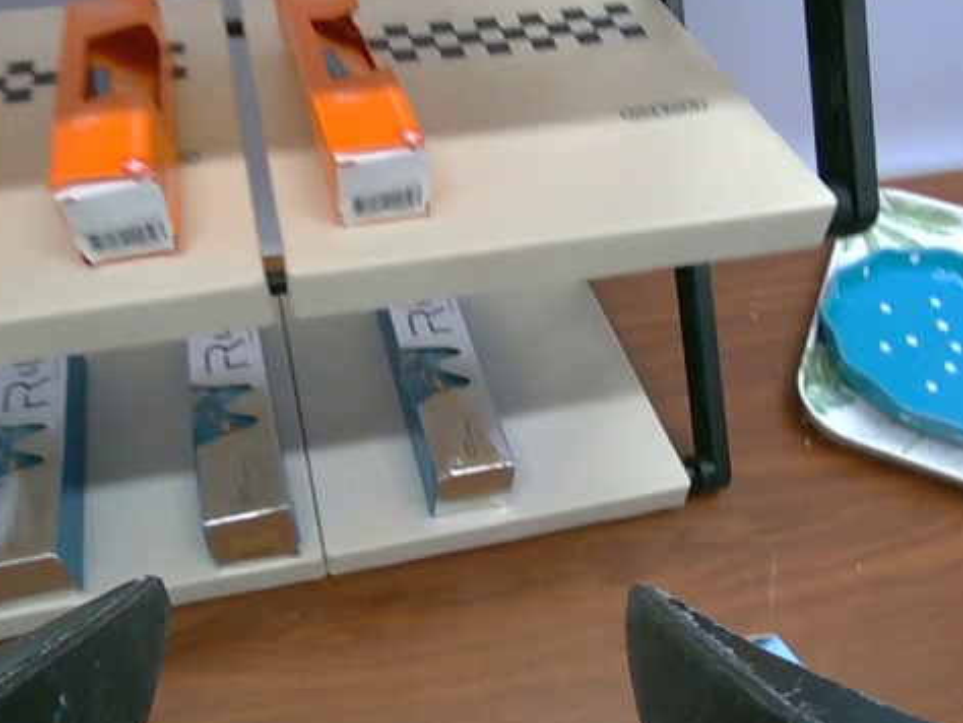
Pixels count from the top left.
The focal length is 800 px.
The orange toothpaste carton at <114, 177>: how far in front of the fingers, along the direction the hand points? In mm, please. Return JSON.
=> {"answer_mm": 174}
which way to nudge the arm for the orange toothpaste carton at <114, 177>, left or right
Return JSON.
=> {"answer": "left"}
